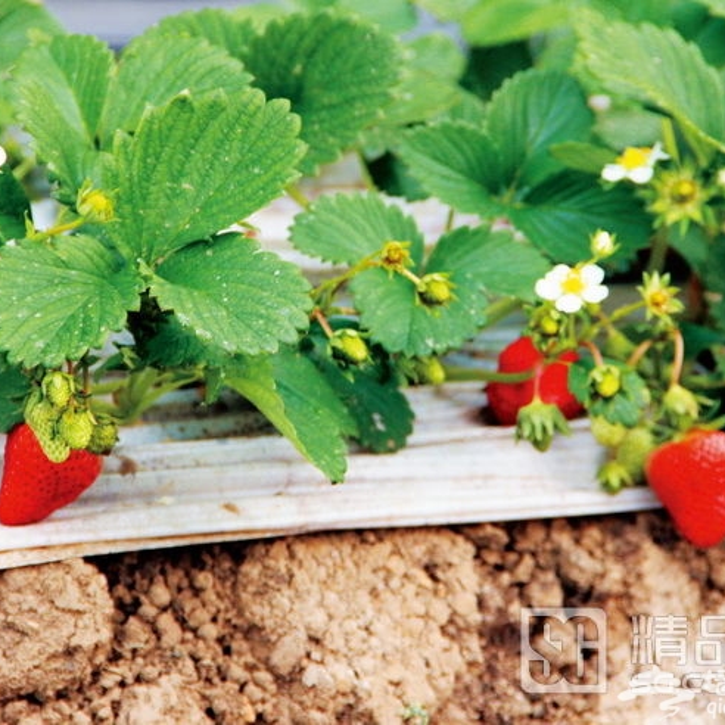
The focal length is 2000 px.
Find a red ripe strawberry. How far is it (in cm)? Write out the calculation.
Position in the image: (700, 484)
Opposite edges: (693, 429), (708, 545)
Size in pixels = sqrt((708 - 693)^2 + (545 - 429)^2) = 117 px
Real size: about 4.3 cm
Distance = focal length * real size / size in pixels = 2000 * 4.3 / 117 = 73.5 cm
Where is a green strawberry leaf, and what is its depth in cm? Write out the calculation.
Position in the image: (201, 170)
Opposite edges: (114, 227), (289, 112)
Size in pixels = sqrt((289 - 114)^2 + (227 - 112)^2) = 209 px
Real size: about 6.9 cm
Distance = focal length * real size / size in pixels = 2000 * 6.9 / 209 = 66.0 cm
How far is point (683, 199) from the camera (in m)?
0.765
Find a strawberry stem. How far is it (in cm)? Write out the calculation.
Position in the image: (677, 357)
Opposite edges: (675, 383), (678, 329)
Size in pixels = sqrt((678 - 675)^2 + (383 - 329)^2) = 54 px
Real size: about 2.0 cm
Distance = focal length * real size / size in pixels = 2000 * 2.0 / 54 = 74.1 cm
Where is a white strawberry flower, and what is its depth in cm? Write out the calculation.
Position in the image: (572, 286)
Opposite edges: (534, 289), (607, 288)
Size in pixels = sqrt((607 - 534)^2 + (289 - 288)^2) = 73 px
Real size: about 2.6 cm
Distance = focal length * real size / size in pixels = 2000 * 2.6 / 73 = 71.2 cm
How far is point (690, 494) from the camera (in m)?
0.736
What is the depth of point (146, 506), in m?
0.720
